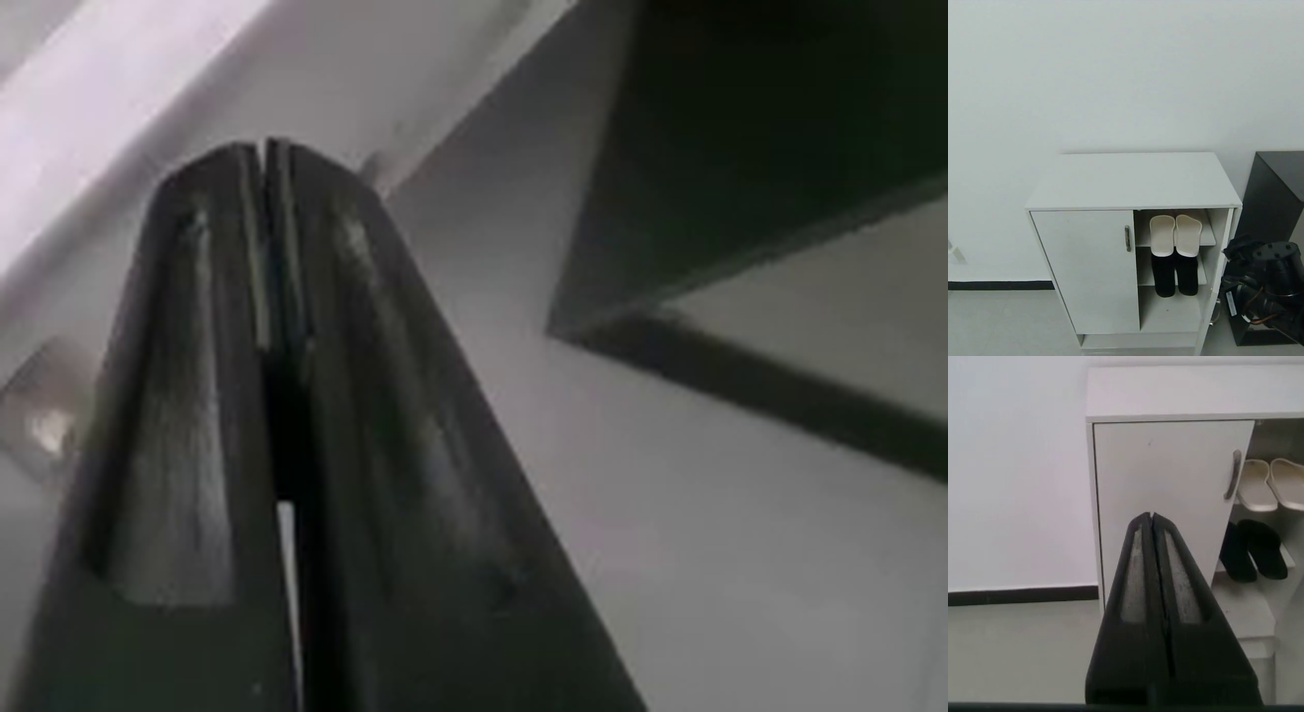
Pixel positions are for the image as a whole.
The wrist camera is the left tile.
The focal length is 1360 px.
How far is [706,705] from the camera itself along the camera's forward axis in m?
1.04

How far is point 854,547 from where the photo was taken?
106.2 centimetres

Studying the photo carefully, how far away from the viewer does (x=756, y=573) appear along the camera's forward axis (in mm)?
1044

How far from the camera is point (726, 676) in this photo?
1039mm

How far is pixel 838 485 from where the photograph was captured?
42.15 inches

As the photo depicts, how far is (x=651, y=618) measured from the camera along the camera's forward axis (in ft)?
3.38

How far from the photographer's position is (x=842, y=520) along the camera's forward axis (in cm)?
106.6

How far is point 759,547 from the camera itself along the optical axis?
3.435 feet

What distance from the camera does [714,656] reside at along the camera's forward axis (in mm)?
1037
